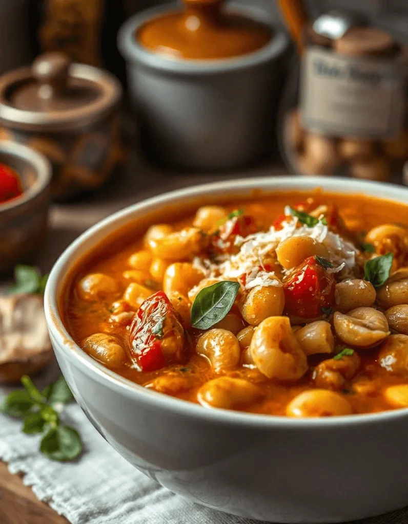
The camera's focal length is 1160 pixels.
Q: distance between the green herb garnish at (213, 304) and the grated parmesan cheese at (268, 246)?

0.041 m

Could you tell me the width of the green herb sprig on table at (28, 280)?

0.017 m

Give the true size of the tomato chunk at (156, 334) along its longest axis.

0.031 m

